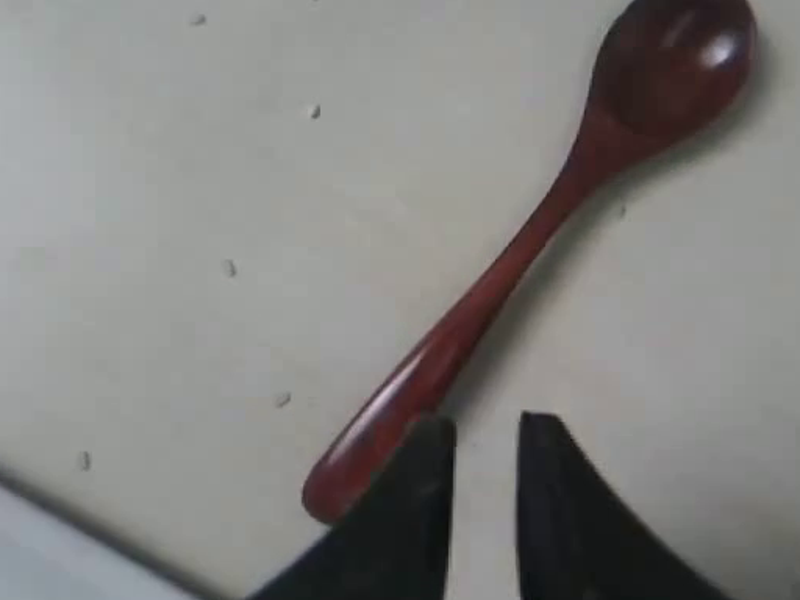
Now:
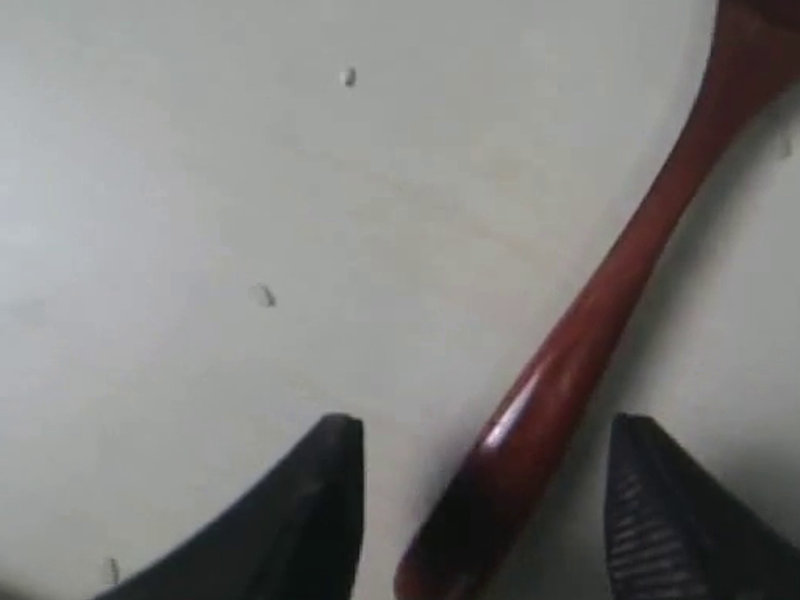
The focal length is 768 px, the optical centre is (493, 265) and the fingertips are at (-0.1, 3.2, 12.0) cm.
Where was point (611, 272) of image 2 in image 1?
[489, 281]
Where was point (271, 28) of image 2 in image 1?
[257, 65]
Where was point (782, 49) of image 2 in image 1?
[624, 143]
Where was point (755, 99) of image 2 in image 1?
[602, 174]
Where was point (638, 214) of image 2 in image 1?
[513, 242]
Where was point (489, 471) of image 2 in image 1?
[380, 417]
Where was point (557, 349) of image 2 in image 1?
[442, 333]
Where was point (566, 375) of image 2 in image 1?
[446, 353]
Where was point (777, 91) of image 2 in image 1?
[617, 172]
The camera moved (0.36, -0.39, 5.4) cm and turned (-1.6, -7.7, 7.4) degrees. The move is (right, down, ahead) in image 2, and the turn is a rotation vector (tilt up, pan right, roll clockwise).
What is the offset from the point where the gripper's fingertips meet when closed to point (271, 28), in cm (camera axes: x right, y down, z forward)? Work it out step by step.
Same point in image 1: (257, 65)
Lens distortion: small
Without the rotation = (257, 65) rotated by (1.6, 7.7, -7.4) degrees = (340, 74)
Disparity in x = 340 - 271 = 69 px
Pixels from centre = 340 - 493 = -153 px
Depth = (focal length * move right - pixels from centre * move ahead) / disparity = (768 * 0.36 - (-153) * 5.4) / 69 = (276.48 - (-826.2)) / 69 = 1102.68 / 69 = 16.0 cm
Right of the camera = (x - centre x) * depth / focal length = (271 - 493) * 16.0 / 768 = -4.6 cm
Down from the camera = (y - centre y) * depth / focal length = (28 - 265) * 16.0 / 768 = -4.9 cm
Offset = (right, down, depth) - fingertips = (-4.6, -4.9, 16.0) - (-0.1, 3.2, 12.0) = (-4.5, -8.1, 4.0) cm
Would the fingertips close on that exact spot? no
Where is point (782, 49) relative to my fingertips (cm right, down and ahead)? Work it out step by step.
Same point in image 1: (624, 143)
Lens distortion: small
Without the rotation = (624, 143) rotated by (1.6, 7.7, -7.4) degrees = (715, 93)
Disparity in x = 715 - 782 = -67 px
Pixels from centre = 715 - 493 = 222 px
Depth = (focal length * move right - pixels from centre * move ahead) / disparity = (768 * 0.36 - 222 * 5.4) / (-67) = (276.48 - 1198.8) / (-67) = -922.32 / (-67) = 13.8 cm
Right of the camera = (x - centre x) * depth / focal length = (782 - 493) * 13.8 / 768 = 5.2 cm
Down from the camera = (y - centre y) * depth / focal length = (49 - 265) * 13.8 / 768 = -3.9 cm
Offset = (right, down, depth) - fingertips = (5.2, -3.9, 13.8) - (-0.1, 3.2, 12.0) = (5.3, -7.1, 1.8) cm
Would the fingertips close on that exact spot? no
